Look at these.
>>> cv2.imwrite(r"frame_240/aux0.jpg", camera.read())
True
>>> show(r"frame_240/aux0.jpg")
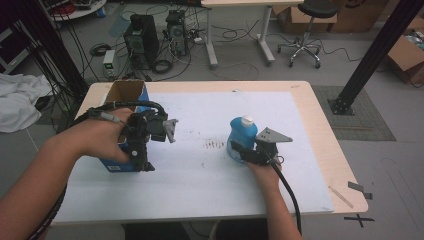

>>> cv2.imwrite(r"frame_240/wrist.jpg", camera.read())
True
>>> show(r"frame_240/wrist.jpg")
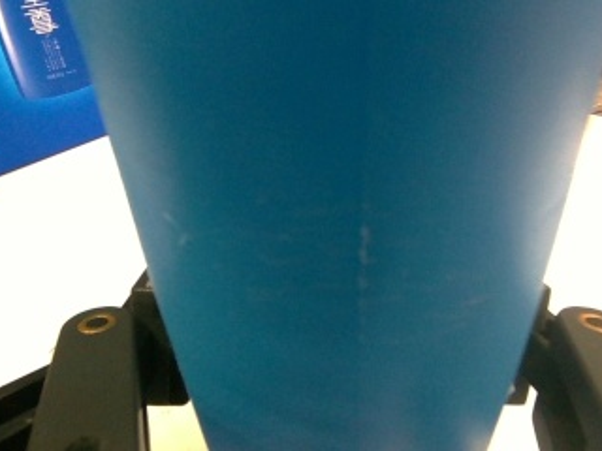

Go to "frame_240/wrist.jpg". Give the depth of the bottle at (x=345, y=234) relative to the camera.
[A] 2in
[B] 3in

[A] 2in

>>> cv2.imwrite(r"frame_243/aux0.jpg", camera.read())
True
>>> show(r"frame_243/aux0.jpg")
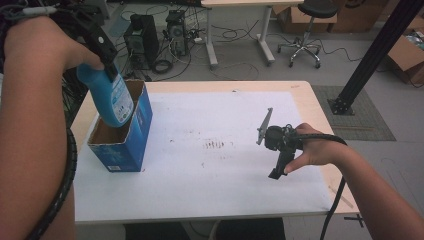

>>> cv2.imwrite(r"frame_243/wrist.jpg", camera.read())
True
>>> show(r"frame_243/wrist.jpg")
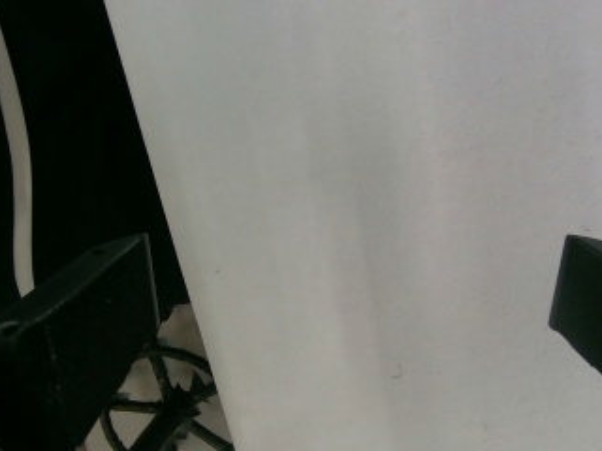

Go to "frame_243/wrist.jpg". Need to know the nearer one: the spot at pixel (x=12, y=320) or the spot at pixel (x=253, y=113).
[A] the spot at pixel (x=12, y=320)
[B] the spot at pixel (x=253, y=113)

[A] the spot at pixel (x=12, y=320)

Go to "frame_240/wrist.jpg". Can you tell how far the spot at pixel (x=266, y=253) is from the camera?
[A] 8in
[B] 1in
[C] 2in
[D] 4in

[C] 2in

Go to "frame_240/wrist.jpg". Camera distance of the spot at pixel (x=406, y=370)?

2in

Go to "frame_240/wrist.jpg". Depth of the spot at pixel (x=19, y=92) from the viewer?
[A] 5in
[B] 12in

[B] 12in

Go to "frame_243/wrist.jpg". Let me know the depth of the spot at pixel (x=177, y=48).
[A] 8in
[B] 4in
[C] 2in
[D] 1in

[A] 8in

